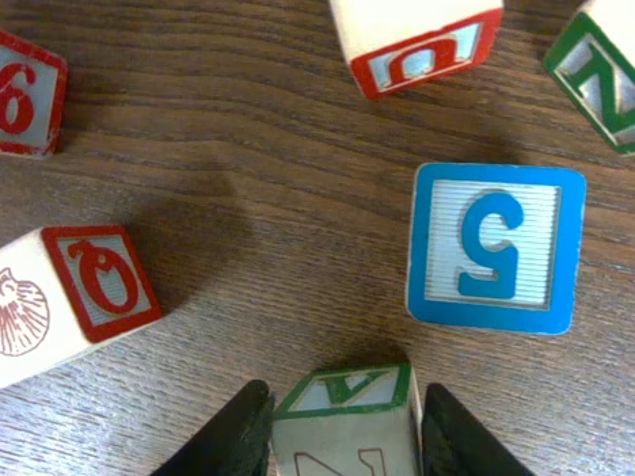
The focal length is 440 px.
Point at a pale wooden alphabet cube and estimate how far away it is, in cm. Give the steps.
Location: (56, 296)
Edge pixels: (25, 236), (78, 356)
Size in pixels = √((78 − 25)² + (356 − 236)²) = 131 px
Actual size ≈ 3.0 cm
Depth = focal length × actual size ÷ size in pixels = 440 × 3.0 ÷ 131 = 10.1 cm
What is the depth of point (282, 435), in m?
0.086
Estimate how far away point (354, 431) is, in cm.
8.4
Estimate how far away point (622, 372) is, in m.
0.107
